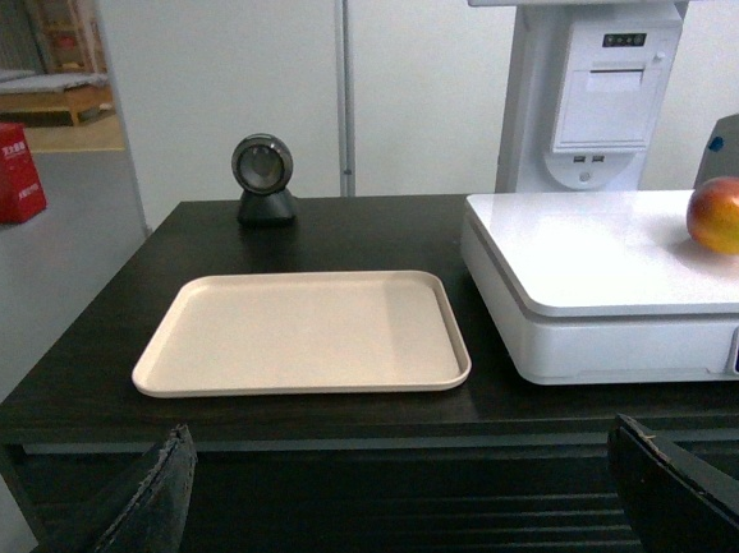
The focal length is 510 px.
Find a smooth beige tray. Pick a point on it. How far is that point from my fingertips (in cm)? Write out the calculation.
Where the fingertips would meet: pixel (395, 431), depth ≈ 10.0 cm
Smooth beige tray: pixel (302, 332), depth ≈ 52.7 cm
Ahead = object depth - fingertip depth = 52.7 - 10.0 = 42.7 cm
Right of the fingertips ≈ -5.9 cm
Down from the fingertips ≈ -0.6 cm
Straight-line distance = √(ahead² + right² + down²) = √(42.7² + (-5.9)² + (-0.6)²) = 43.1 cm
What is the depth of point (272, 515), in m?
0.45
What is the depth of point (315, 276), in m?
0.62
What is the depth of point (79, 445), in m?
0.43
